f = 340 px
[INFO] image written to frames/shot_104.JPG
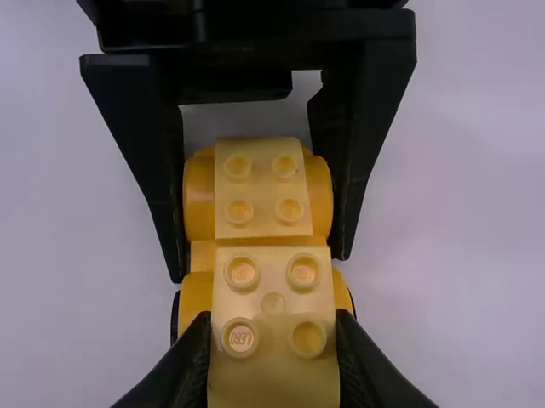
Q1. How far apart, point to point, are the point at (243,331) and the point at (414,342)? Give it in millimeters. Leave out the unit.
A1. 87

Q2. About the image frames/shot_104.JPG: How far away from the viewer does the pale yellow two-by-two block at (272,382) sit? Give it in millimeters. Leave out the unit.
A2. 81

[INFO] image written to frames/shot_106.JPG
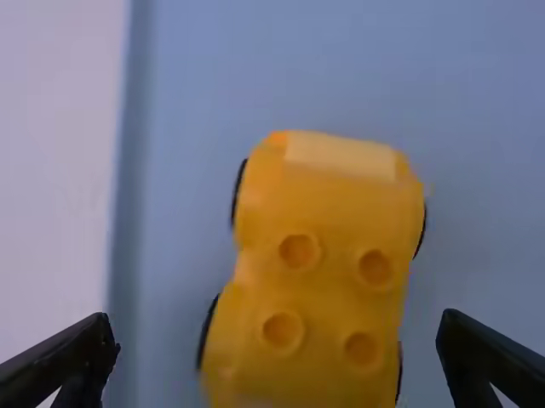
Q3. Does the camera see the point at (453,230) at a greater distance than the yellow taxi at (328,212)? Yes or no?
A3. Yes

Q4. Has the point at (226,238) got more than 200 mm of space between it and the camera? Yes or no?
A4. No

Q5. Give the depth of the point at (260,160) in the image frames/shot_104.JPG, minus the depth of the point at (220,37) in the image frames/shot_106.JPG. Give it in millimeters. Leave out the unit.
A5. -32

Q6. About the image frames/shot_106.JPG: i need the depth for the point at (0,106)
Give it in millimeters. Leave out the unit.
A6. 148

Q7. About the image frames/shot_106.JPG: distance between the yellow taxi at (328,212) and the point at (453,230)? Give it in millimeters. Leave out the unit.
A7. 81

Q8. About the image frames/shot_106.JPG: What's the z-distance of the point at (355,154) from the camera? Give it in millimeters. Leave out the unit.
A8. 86

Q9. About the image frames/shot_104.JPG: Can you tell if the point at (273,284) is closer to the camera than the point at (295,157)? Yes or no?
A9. Yes

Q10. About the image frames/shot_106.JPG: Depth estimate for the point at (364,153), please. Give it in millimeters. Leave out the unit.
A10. 87

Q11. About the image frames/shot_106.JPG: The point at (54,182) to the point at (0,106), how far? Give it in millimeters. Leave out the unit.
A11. 45

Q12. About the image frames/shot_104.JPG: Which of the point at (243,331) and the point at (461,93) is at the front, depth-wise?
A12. point at (243,331)

